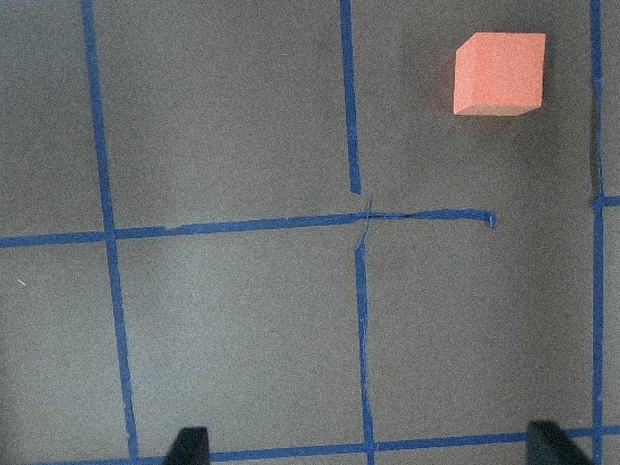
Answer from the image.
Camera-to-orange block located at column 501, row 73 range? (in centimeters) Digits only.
43.7
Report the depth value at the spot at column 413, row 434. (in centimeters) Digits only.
53.1
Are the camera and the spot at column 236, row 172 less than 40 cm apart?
no
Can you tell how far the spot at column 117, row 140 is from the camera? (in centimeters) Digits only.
51.2
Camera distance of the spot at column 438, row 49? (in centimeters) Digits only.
49.6
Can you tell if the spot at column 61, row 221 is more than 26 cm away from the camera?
yes
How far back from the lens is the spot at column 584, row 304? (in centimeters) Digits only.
51.5
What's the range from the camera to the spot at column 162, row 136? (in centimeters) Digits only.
51.0
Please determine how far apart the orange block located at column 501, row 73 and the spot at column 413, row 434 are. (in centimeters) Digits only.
35.9
